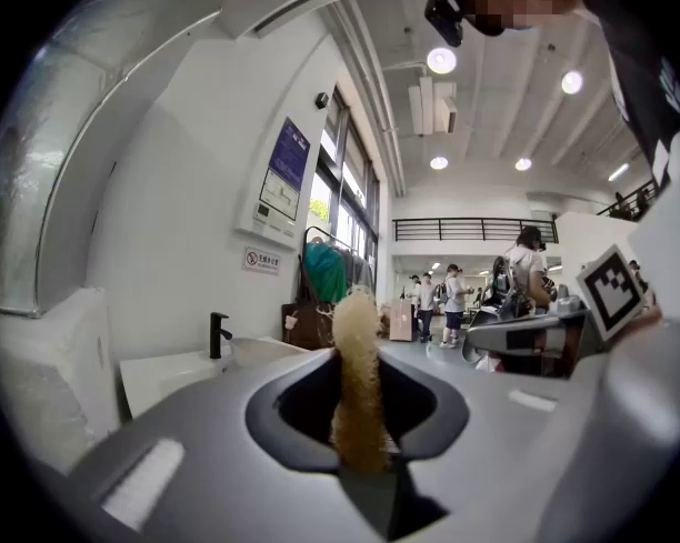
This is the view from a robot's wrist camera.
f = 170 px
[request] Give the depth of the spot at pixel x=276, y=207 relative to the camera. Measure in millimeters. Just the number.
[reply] 893
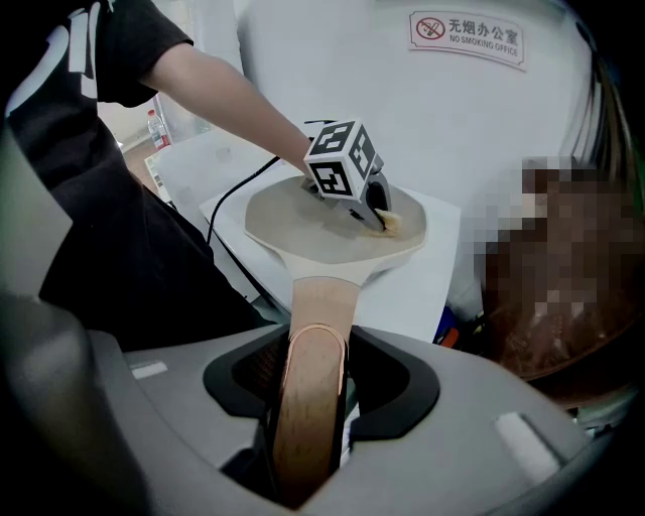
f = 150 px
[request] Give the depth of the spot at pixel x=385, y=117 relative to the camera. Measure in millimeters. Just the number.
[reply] 303
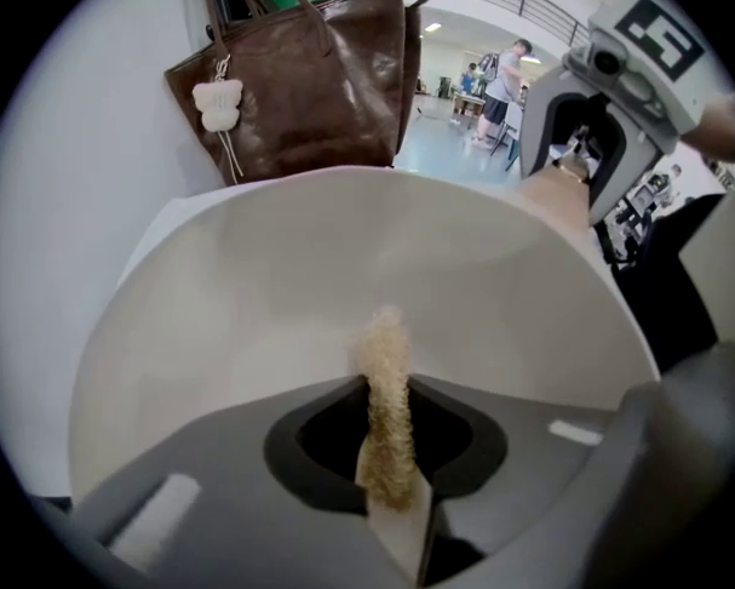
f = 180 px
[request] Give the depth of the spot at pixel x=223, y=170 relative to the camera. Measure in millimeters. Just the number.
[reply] 234
